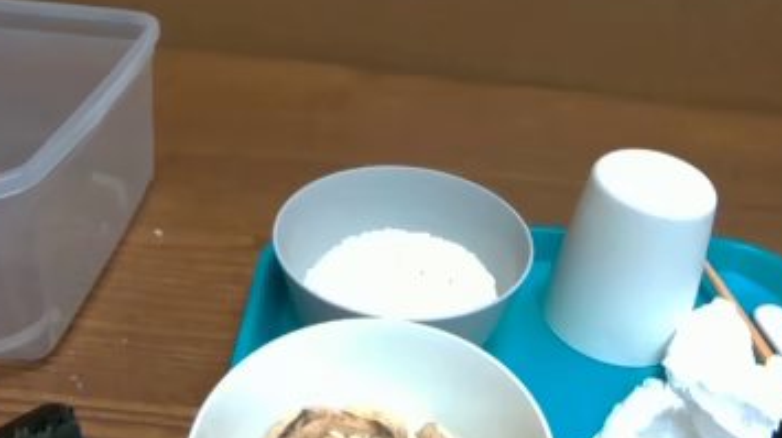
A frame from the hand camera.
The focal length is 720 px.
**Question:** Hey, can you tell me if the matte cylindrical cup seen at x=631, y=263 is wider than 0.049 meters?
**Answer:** yep

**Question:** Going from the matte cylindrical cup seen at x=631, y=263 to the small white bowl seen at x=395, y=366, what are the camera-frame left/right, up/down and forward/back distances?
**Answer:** left by 0.102 meters / down by 0.037 meters / back by 0.033 meters

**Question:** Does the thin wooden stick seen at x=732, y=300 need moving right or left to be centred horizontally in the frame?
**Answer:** left

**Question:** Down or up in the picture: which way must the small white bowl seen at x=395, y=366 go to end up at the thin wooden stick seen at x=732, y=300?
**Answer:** up

